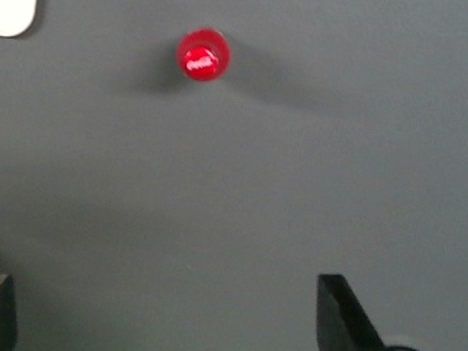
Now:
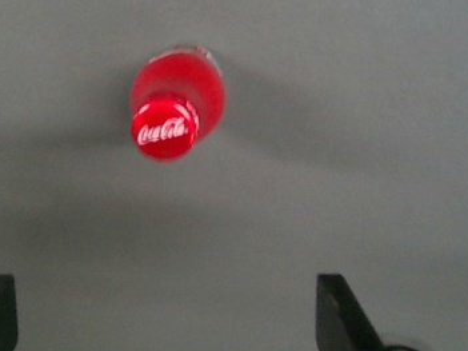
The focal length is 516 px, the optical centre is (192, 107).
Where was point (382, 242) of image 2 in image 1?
[331, 160]
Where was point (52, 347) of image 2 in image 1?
[111, 230]
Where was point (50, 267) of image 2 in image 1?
[112, 174]
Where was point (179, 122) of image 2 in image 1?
[205, 61]
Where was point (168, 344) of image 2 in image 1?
[189, 229]
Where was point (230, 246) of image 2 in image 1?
[231, 161]
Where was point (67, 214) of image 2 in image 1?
[125, 138]
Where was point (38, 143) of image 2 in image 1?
[107, 91]
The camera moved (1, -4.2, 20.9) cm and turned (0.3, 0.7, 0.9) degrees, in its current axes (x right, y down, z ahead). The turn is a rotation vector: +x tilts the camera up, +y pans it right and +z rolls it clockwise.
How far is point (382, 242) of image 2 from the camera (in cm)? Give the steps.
Match in image 1: (331, 160)
Lens distortion: small
Without the rotation = (331, 160) rotated by (-0.3, -0.7, -0.9) degrees = (325, 160)
Disparity in y = 160 − 242 = -82 px
Pixels from centre = 160 − 107 = 53 px
Depth = (focal length × move down − pixels from centre × move ahead) ÷ disparity = (516 × (-4.2) − 53 × 20.9) ÷ (-82) = (-2167.2 − 1107.7) ÷ (-82) = -3274.9 ÷ (-82) = 39.9 cm
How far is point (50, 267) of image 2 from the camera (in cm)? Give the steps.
Match in image 1: (112, 174)
Lens distortion: small
Without the rotation = (112, 174) rotated by (-0.3, -0.7, -0.9) degrees = (107, 178)
Disparity in y = 178 − 267 = -89 px
Pixels from centre = 178 − 107 = 71 px
Depth = (focal length × move down − pixels from centre × move ahead) ÷ disparity = (516 × (-4.2) − 71 × 20.9) ÷ (-89) = (-2167.2 − 1483.9) ÷ (-89) = -3651.1 ÷ (-89) = 41.0 cm
